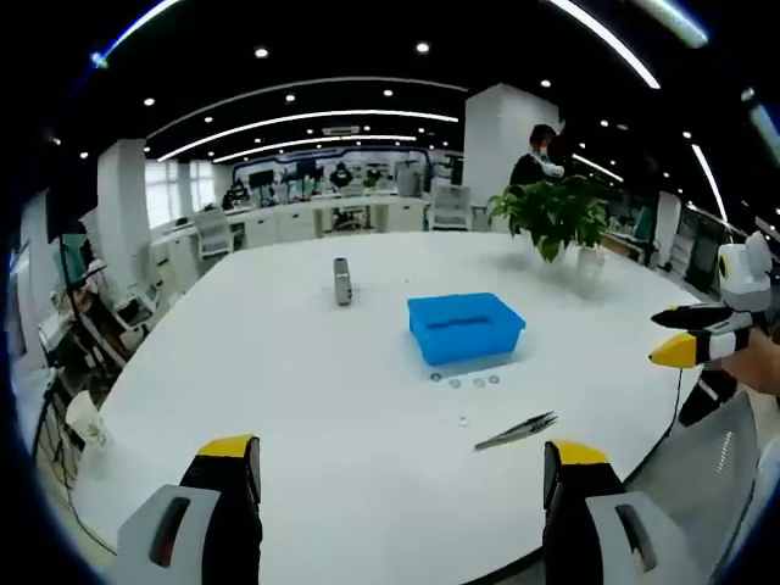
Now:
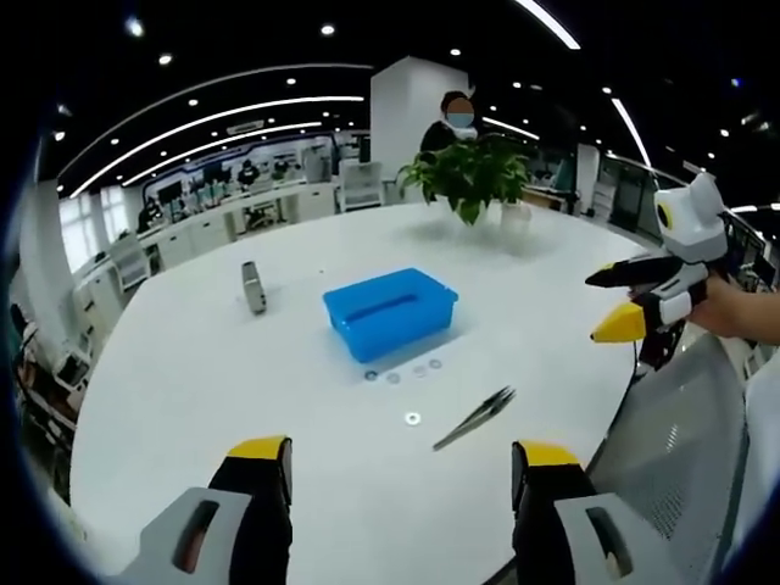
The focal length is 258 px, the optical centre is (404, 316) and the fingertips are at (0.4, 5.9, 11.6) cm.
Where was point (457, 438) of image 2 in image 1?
[497, 444]
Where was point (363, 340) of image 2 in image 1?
[437, 347]
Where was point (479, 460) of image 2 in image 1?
[513, 469]
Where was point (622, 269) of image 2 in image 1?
[683, 312]
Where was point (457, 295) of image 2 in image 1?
[525, 323]
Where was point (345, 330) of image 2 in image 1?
[422, 336]
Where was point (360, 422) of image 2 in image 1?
[416, 413]
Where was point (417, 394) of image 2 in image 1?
[472, 401]
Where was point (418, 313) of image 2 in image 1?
[488, 333]
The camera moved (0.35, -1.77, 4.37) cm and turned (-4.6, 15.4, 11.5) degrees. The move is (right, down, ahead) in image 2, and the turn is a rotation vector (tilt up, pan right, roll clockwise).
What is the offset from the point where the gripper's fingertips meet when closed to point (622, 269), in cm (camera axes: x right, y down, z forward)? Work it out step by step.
In image 1: (683, 312)
Lens distortion: too large to triangulate
Depth ≈ 19.3 cm
Right of the camera ≈ 22.5 cm
Down from the camera ≈ -4.9 cm
From the fingertips = (right, down, depth) - fingertips = (22.5, -4.9, 19.3) - (0.4, 5.9, 11.6) = (22.1, -10.8, 7.7) cm
If I closed now, would that point be between the fingertips? no
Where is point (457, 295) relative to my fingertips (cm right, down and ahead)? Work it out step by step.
In image 1: (525, 323)
Lens distortion: too large to triangulate
Depth ≈ 35.9 cm
Right of the camera = (x - centre x) × depth / focal length = (457 - 404) × 35.9 / 258 = 7.4 cm
Down from the camera = (y - centre y) × depth / focal length = (295 - 316) × 35.9 / 258 = -2.9 cm
From the fingertips = (right, down, depth) - fingertips = (7.4, -2.9, 35.9) - (0.4, 5.9, 11.6) = (7.0, -8.8, 24.3) cm
If I closed now, would that point be between the fingertips? no
